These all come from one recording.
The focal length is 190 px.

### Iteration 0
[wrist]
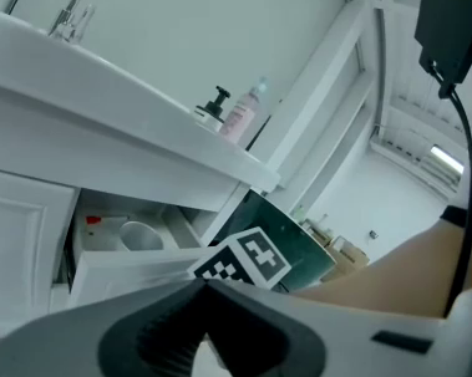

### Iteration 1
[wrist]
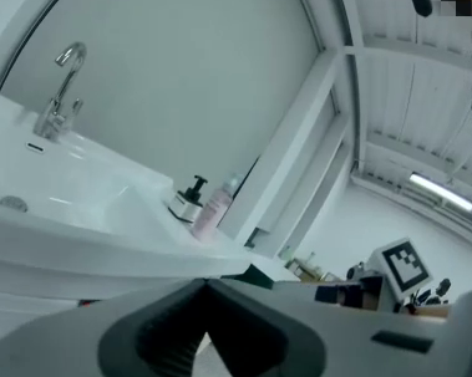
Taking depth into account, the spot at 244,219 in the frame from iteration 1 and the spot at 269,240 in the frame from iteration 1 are 3.3 feet apart.
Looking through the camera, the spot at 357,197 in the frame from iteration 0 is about 11.6 feet away.
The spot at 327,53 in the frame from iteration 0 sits 4.1 feet from the camera.
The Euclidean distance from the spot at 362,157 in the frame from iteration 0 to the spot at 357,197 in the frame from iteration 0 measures 2.7 feet.
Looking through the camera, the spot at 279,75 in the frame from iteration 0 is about 4.0 feet away.
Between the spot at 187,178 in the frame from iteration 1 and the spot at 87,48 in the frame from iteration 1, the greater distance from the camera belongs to the spot at 187,178 in the frame from iteration 1.
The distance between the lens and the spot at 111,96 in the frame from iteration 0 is 0.4 feet.
